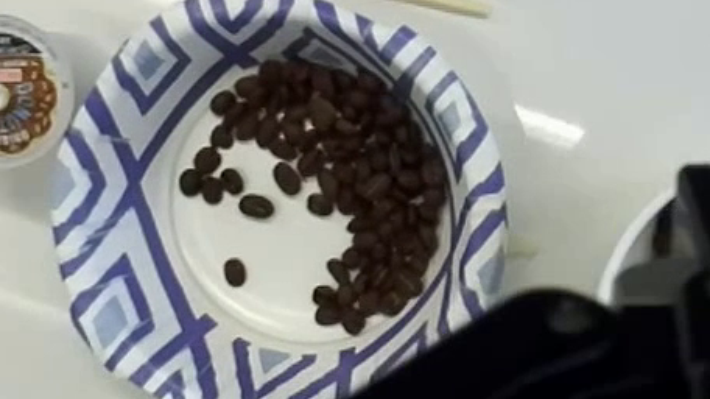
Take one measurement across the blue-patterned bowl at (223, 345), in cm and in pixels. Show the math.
Actual span ≈ 15.2 cm
Edges: (71, 316), (458, 80)
Span in the image = √((458 - 71)² + (316 - 80)²) = 453 px
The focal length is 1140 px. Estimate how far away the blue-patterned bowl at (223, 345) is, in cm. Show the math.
Depth = focal length · actual span / span in the image = 1140 · 15.2 / 453 = 38.3 cm
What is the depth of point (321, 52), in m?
0.39
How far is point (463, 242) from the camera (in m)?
0.37
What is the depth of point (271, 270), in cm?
40.8
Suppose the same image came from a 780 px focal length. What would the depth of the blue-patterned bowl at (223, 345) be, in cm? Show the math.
Depth = focal length · actual span / span in the image = 780 · 15.2 / 453 = 26.2 cm
